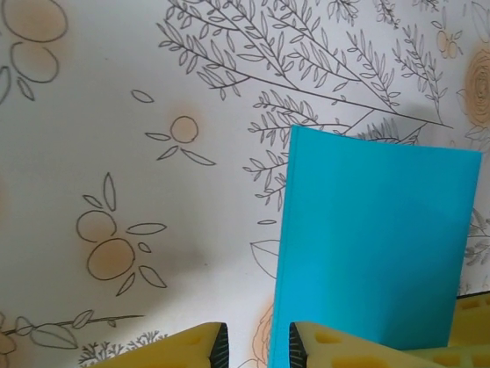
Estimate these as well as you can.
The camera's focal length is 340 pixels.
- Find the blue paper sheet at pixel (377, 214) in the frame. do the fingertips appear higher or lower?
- lower
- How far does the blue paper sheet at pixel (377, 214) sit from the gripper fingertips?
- 0.077 meters
